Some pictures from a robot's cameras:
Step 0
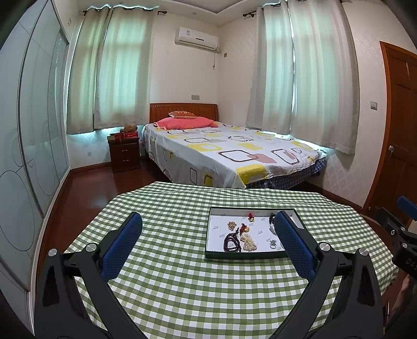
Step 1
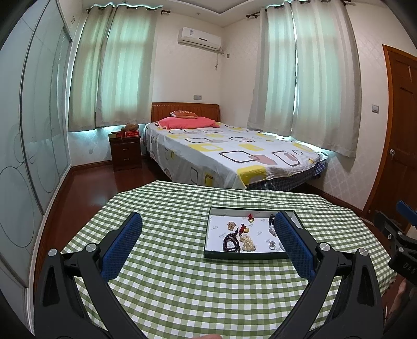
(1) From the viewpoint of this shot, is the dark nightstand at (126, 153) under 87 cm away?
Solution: no
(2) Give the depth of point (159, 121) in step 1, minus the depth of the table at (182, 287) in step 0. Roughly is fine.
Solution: 202 cm
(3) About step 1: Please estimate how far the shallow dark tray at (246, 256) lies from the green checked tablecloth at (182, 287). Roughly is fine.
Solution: 18 cm
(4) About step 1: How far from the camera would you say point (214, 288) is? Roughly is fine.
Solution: 29 cm
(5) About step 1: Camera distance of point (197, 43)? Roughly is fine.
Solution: 226 cm
